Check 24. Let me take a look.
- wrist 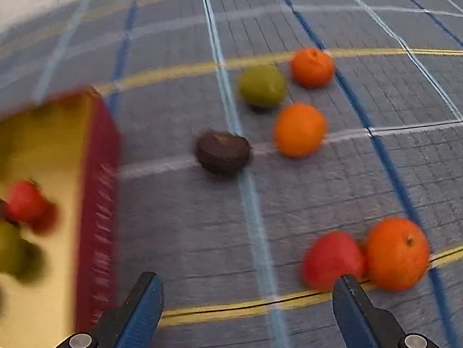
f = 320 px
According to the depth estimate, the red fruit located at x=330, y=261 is 0.157 metres from the camera.
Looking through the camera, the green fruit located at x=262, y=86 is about 0.227 metres away.
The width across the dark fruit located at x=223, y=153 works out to 0.038 metres.
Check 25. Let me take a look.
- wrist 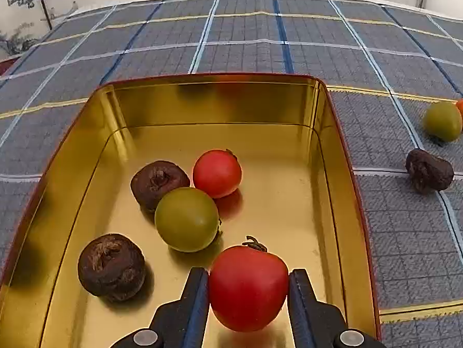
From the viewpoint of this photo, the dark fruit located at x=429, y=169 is 0.194 metres away.
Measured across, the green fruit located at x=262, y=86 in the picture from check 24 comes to 0.036 metres.
